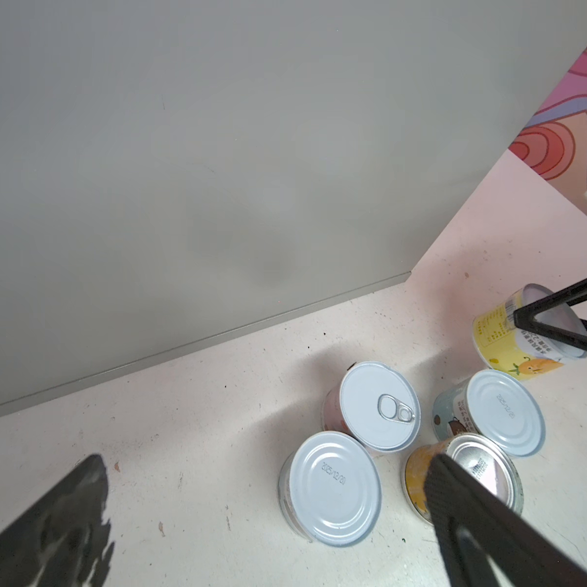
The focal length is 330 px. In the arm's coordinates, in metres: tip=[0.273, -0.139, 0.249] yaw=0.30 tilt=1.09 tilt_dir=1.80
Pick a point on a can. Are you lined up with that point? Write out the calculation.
Can: at (327, 482)
Spot straight below the gripper: (228, 519)
Offset right in the image ≈ 0.075 m
Offset up in the image ≈ 0.021 m
Image right, in the arm's axes = (cos(yaw), sin(yaw)) = (cos(0.30), sin(0.30)) = (0.955, 0.296)
Image up, in the arm's axes = (-sin(yaw), cos(yaw)) = (-0.296, 0.955)
Move = offset right * image right + offset up * image up = 0.075 * (0.955, 0.296) + 0.021 * (-0.296, 0.955) = (0.065, 0.042) m
Target = tip + move = (0.273, -0.139) + (0.065, 0.042) = (0.338, -0.097) m
Distance to move = sqrt(0.065^2 + 0.042^2) = 0.077 m
Lined up (within 0.02 m)? 0.077 >= 0.02, so no
